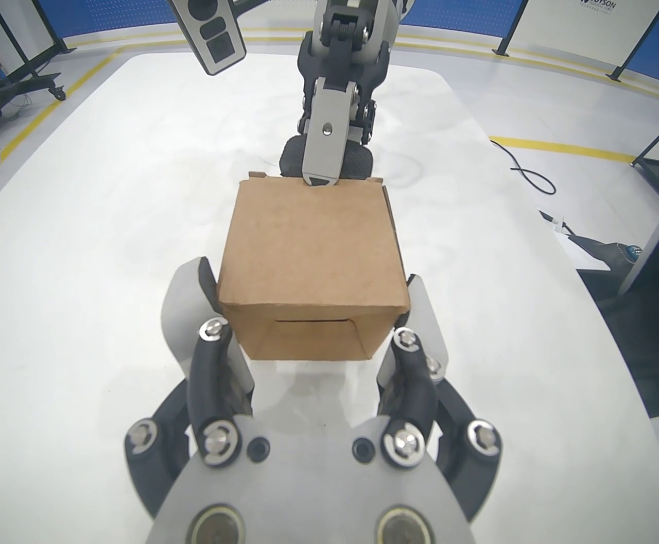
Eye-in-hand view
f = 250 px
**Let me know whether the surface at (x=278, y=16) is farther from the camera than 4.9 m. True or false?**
False

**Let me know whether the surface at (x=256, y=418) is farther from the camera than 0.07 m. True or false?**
True

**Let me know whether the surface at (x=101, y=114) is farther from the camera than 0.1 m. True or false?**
True

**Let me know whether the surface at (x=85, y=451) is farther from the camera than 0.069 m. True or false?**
True

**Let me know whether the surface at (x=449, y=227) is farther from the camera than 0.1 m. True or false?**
True

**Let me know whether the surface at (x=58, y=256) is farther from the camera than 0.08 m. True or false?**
True

